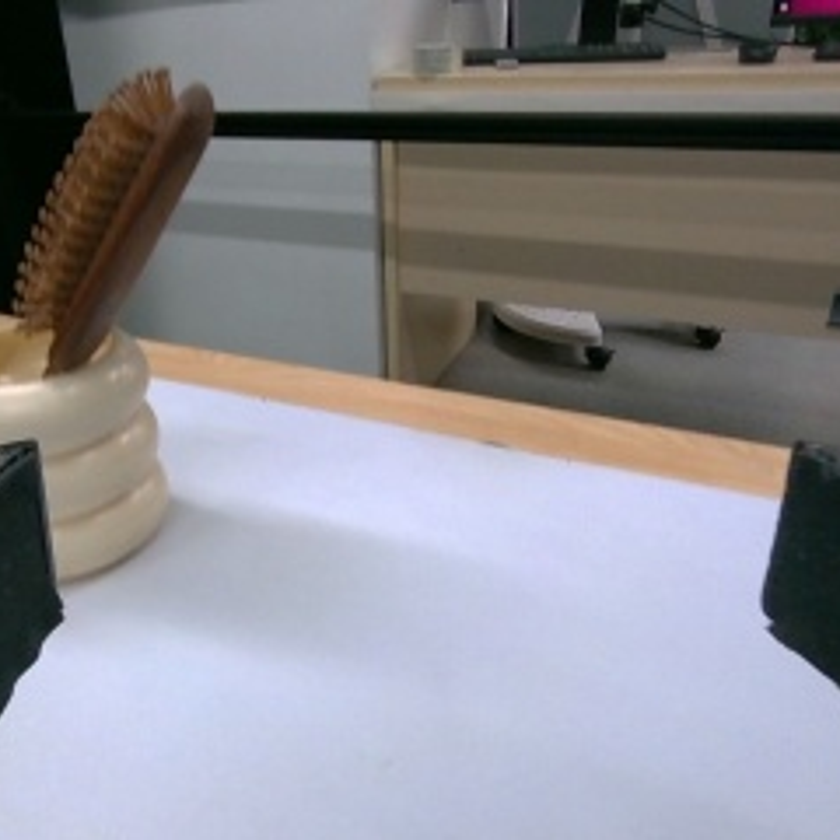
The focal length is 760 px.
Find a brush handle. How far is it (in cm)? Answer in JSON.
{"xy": [176, 148], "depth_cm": 27.7}
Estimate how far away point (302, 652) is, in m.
0.304
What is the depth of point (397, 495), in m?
0.401
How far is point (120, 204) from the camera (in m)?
0.283
